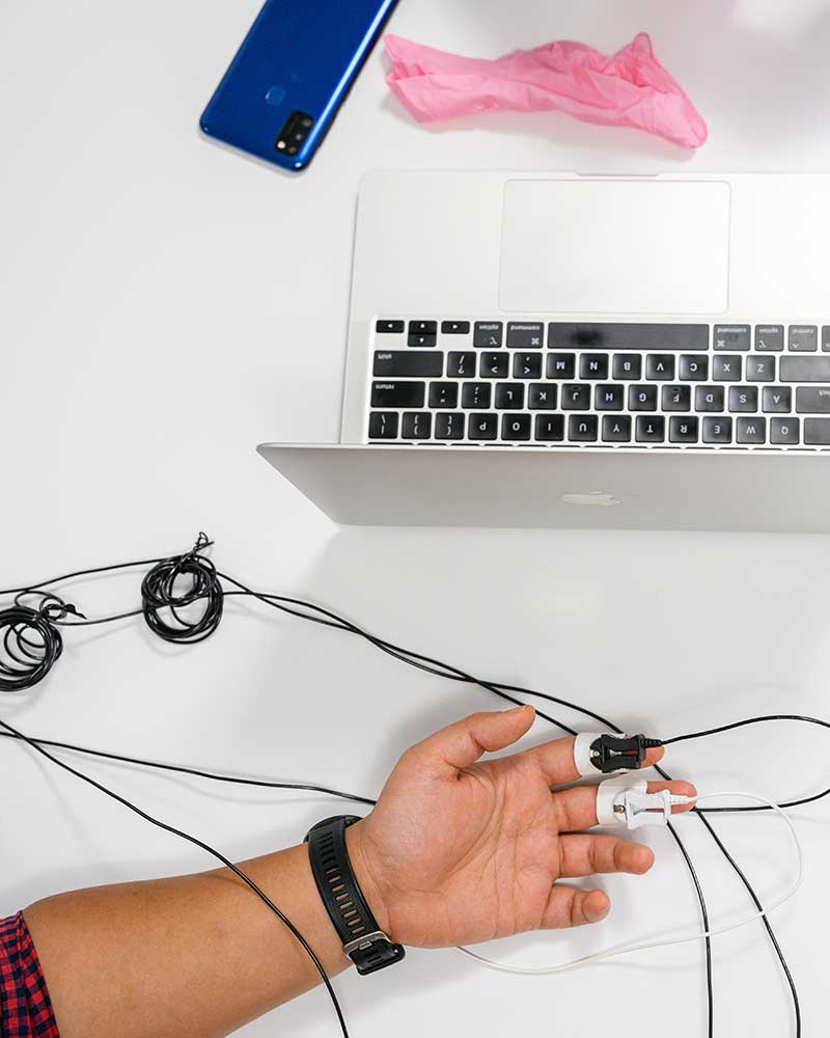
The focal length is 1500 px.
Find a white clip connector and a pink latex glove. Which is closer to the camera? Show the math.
White clip connector: pixel (634, 803), depth ≈ 88.8 cm
Pink latex glove: pixel (548, 85), depth ≈ 99.6 cm
Compare the depths: 88.8 < 99.6
Closer to the camera: white clip connector
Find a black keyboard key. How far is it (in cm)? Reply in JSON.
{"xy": [629, 337], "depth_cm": 90.2}
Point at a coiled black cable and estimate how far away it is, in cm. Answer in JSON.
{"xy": [184, 598], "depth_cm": 96.1}
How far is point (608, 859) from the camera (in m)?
0.908
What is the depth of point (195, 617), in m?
0.976
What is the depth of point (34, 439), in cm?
100.9
